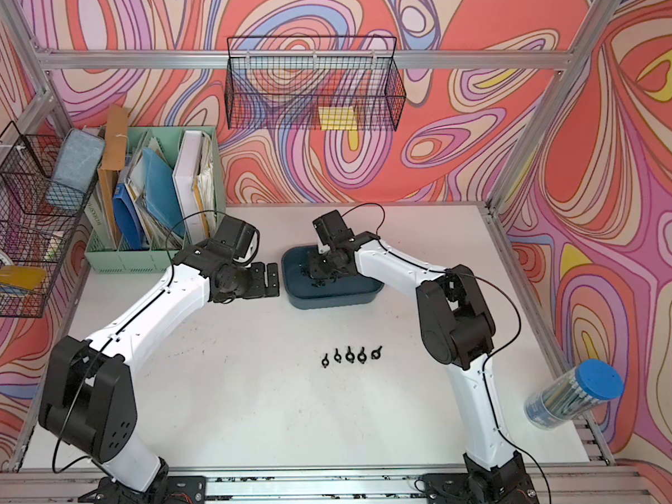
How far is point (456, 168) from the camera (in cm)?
117.8
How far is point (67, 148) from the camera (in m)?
0.813
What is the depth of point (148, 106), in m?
1.019
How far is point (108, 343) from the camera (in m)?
0.470
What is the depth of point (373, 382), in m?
0.902
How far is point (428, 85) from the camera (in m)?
0.991
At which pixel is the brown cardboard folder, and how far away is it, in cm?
(115, 144), 89.9 cm
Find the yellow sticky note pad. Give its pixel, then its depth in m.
(333, 123), 0.845 m
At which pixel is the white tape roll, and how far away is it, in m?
(8, 261), 0.747 m
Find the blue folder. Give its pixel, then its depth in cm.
(162, 202), 97.0 cm
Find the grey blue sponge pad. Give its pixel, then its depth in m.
(83, 152), 0.822 m
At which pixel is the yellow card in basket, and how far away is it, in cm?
(25, 278), 68.8 cm
